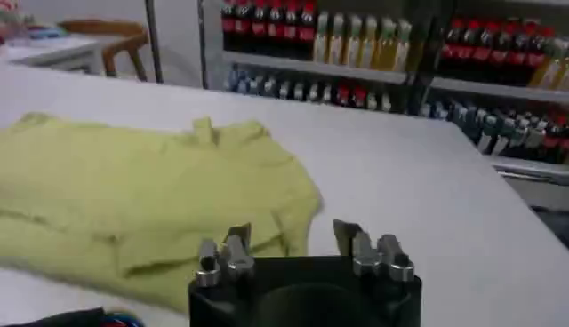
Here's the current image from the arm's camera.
### Estimate how far from the lens the spot at pixel (126,167) is. Tell me briefly.
About 43.0 centimeters.

### How far is the spot at pixel (372,212) to the spot at pixel (1,244)? Answer in a sentence.
I'd say 41.5 centimeters.

### distance the spot at pixel (123,18) and the spot at pixel (172,286)
Answer in a sentence.
My estimate is 226.1 centimeters.

